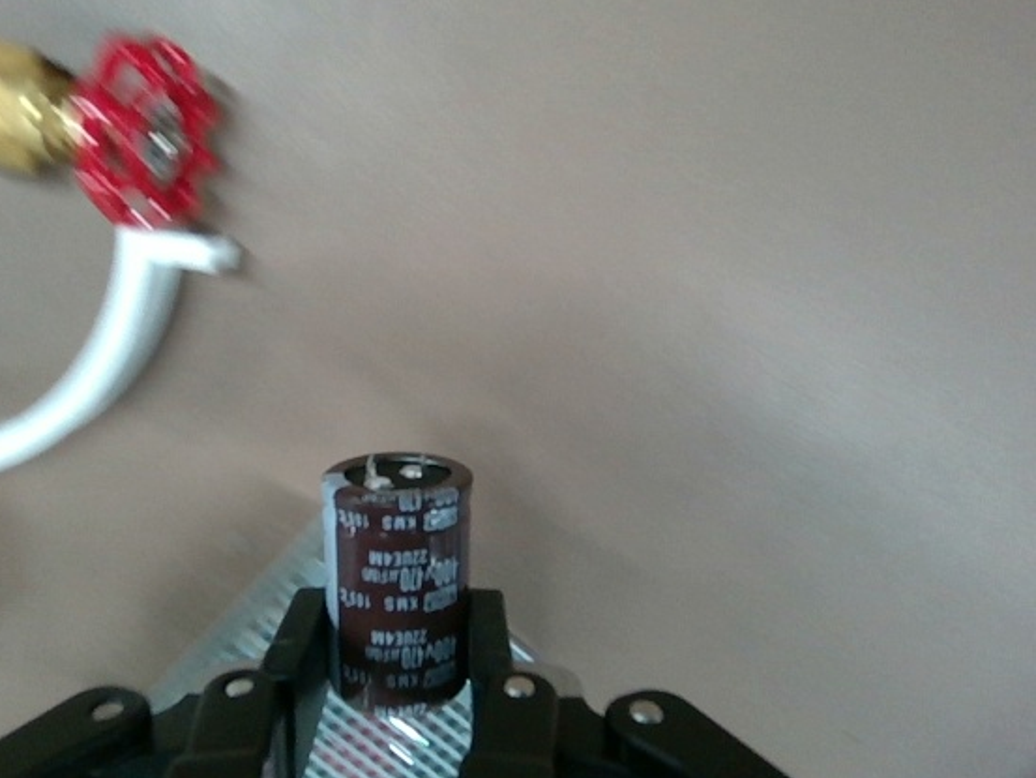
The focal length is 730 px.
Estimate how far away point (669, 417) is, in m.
0.249
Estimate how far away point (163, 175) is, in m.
0.202
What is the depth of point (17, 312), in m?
0.236
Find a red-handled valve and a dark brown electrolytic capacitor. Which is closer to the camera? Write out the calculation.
Red-handled valve: at (147, 128), depth ≈ 19.2 cm
Dark brown electrolytic capacitor: at (394, 574), depth ≈ 13.2 cm
Compare the depths: 13.2 < 19.2
Answer: dark brown electrolytic capacitor
